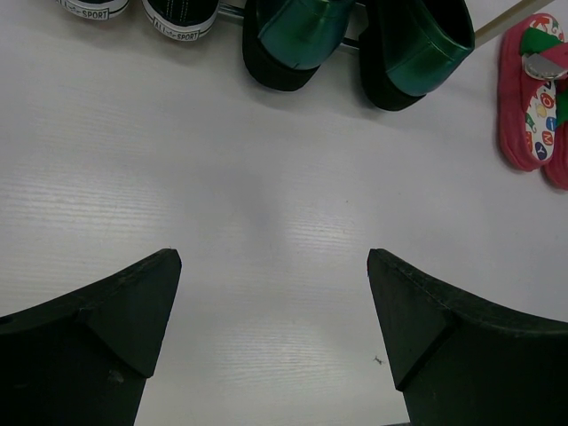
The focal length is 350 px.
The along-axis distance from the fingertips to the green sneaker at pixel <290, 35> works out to 8 inches.
